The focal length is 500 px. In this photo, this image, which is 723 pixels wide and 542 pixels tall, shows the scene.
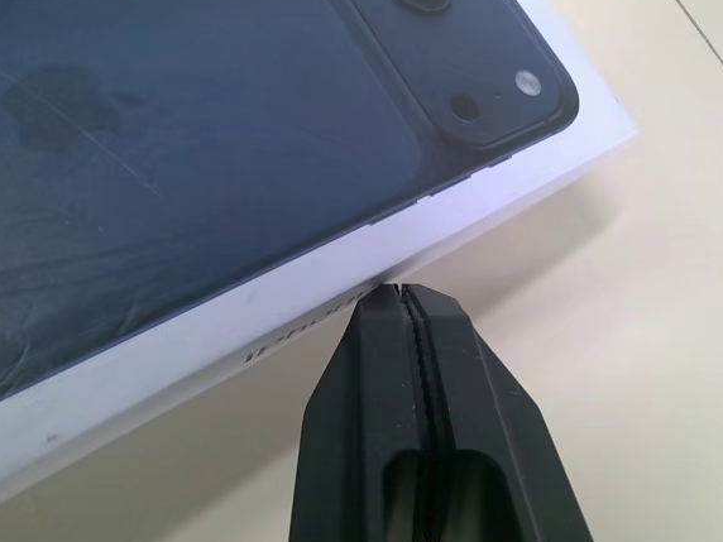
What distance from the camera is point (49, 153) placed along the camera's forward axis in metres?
0.078

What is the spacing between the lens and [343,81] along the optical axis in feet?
0.316

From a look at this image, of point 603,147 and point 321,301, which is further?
point 603,147

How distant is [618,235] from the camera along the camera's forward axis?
0.473 ft

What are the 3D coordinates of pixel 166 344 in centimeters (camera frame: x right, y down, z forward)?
(-2.9, 1.1, 7.4)

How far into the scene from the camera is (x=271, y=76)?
0.092 metres

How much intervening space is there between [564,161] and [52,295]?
0.325 ft

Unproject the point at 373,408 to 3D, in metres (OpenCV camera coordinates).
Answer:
(0.001, 0.017, 0.063)

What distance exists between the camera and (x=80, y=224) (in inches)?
2.98

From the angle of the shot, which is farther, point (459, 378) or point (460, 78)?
point (460, 78)

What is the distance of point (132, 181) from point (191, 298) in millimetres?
22

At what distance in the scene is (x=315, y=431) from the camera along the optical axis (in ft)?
0.213

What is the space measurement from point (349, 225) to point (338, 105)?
0.96 inches

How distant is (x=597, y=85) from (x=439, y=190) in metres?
0.055

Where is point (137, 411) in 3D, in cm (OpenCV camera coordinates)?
(-3.3, 2.1, 7.4)

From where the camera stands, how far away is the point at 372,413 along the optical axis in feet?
0.204

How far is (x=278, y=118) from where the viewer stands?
3.54 inches

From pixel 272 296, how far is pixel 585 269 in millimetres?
95

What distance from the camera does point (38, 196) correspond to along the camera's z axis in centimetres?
7.5

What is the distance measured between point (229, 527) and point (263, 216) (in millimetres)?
59

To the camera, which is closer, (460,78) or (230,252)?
(230,252)
